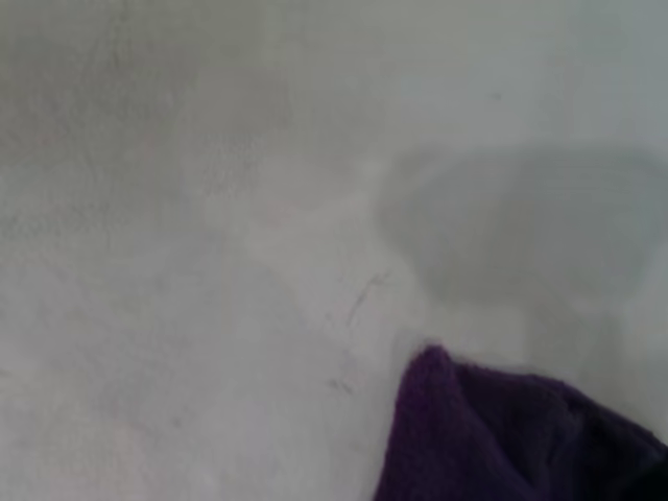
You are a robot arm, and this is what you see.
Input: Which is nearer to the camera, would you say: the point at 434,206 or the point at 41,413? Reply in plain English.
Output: Between the point at 41,413 and the point at 434,206, the nearer to the camera turns out to be the point at 41,413.
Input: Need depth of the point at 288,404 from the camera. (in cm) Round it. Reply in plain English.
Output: The point at 288,404 appears at a camera distance of 21 cm.
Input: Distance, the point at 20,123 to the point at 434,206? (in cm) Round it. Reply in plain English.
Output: The point at 434,206 lies at a distance from the point at 20,123 of about 14 cm.
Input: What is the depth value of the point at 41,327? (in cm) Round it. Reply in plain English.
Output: Seen from the camera, the point at 41,327 lies at a depth of 20 cm.
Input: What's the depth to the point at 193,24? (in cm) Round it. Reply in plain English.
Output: The image puts the point at 193,24 at a depth of 22 cm.
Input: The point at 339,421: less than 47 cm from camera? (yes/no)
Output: Yes.
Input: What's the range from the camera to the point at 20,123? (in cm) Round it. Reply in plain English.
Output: The estimated depth of the point at 20,123 from the camera is 21 cm.
